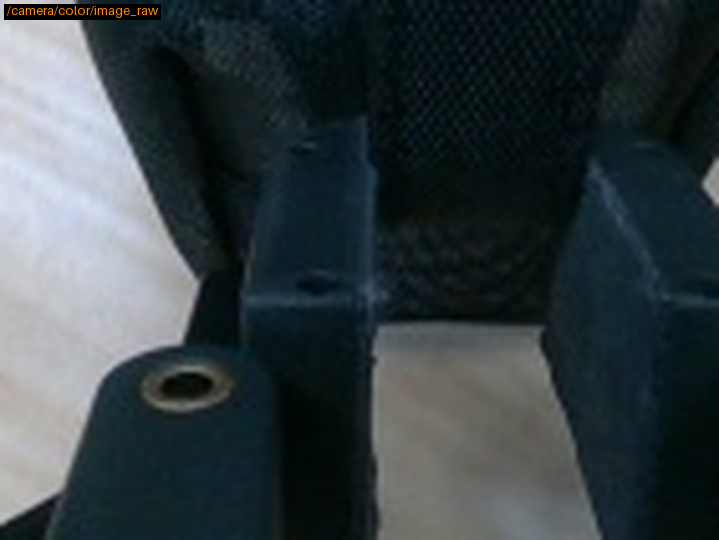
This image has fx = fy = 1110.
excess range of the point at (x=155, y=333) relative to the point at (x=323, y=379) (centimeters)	7.3
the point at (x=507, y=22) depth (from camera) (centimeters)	8.6
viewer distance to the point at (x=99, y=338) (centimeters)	14.8
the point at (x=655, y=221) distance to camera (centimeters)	8.4
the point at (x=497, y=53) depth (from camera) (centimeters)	8.7
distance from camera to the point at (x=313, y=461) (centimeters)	7.7
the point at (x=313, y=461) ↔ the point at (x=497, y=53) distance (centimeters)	3.5
